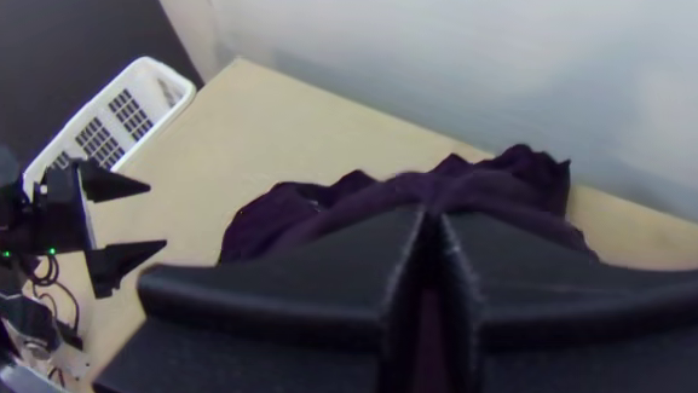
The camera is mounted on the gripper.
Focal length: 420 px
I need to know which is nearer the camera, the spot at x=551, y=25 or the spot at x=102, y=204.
The spot at x=551, y=25
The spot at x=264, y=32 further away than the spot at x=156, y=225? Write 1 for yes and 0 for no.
1
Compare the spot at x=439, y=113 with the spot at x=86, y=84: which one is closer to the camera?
The spot at x=439, y=113
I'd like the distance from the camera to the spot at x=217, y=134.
76.5 centimeters
